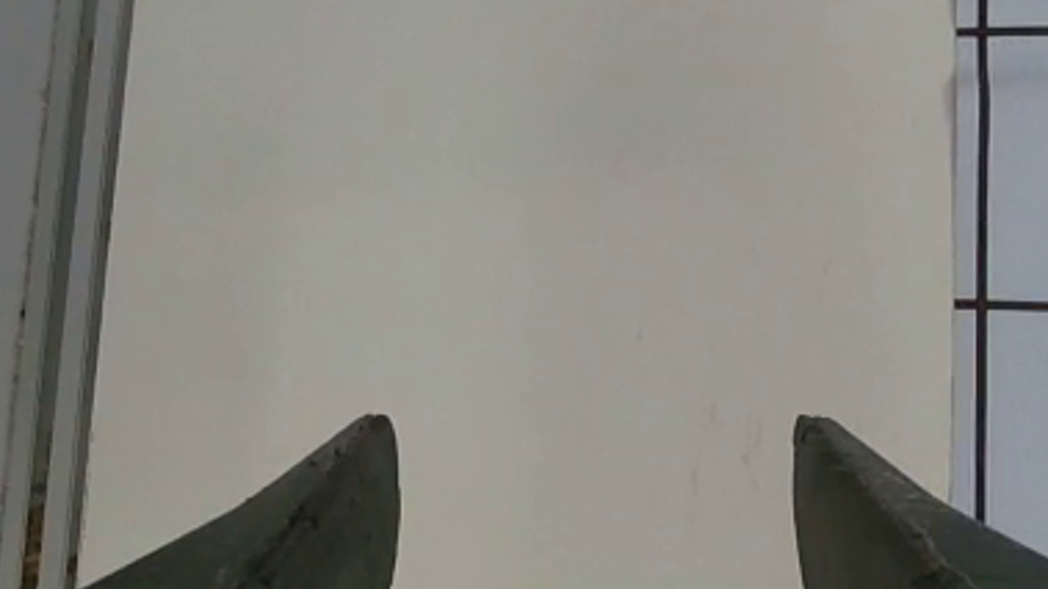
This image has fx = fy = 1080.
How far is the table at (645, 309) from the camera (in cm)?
34.3
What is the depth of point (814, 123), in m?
0.323
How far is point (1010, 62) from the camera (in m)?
0.316
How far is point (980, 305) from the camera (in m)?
0.308
